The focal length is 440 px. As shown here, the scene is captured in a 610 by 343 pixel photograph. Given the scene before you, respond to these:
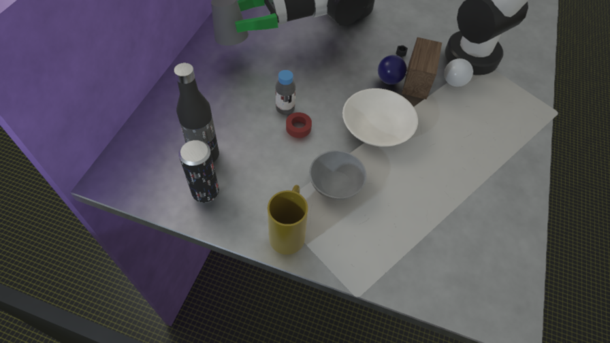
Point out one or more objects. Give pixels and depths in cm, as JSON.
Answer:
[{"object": "bowl", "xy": [380, 117], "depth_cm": 96.6}, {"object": "cup", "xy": [227, 22], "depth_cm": 95.7}, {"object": "bottle", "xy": [285, 92], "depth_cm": 90.8}]

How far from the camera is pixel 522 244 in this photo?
813 millimetres

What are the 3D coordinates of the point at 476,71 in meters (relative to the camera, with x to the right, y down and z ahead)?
(0.412, -0.240, 1.048)

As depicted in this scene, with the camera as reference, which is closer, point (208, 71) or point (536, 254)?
point (536, 254)

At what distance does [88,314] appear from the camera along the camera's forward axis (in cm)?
161.8

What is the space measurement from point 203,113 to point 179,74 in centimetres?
9.1

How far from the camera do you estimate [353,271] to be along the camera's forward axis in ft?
2.52

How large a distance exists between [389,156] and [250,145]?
0.962 feet

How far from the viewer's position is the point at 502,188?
882 mm

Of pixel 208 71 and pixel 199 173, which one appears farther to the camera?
pixel 208 71

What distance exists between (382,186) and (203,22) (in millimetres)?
641

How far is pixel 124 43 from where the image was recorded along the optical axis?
849 mm

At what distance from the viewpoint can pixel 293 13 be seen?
989 millimetres

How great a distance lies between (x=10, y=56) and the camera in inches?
24.29

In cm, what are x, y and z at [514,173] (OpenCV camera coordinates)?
(43.4, 0.5, 90.3)

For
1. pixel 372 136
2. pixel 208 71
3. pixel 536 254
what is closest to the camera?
pixel 536 254

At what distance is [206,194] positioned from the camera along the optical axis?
80.6cm

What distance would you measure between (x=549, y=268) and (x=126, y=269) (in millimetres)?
1628
